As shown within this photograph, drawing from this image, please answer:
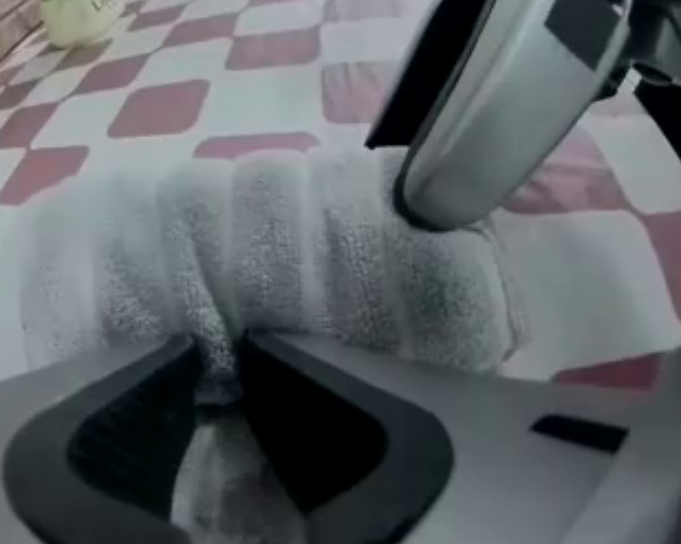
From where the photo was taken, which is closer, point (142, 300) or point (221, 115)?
point (142, 300)

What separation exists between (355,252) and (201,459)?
104mm

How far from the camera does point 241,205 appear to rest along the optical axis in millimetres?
112

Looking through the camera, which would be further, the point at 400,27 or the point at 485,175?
the point at 400,27

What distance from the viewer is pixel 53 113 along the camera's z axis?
21.8 centimetres

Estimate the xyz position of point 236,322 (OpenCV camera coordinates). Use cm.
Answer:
(-3.5, 1.9, 11.6)

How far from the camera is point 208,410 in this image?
0.14 meters

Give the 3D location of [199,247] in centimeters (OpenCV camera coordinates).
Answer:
(-4.8, -0.7, 11.0)

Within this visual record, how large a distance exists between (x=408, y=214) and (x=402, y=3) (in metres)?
0.29

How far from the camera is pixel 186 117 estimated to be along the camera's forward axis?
0.21 meters

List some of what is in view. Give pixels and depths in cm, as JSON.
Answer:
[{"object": "towel", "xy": [274, 245], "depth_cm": 11.7}]

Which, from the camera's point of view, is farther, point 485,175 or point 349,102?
point 349,102

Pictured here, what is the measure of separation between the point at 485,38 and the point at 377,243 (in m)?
0.07

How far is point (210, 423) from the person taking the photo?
0.14 m

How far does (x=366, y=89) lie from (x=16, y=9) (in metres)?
0.69

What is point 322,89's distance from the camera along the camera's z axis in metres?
0.22

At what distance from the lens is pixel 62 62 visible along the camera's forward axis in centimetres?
26.3

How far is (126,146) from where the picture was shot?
7.73 inches
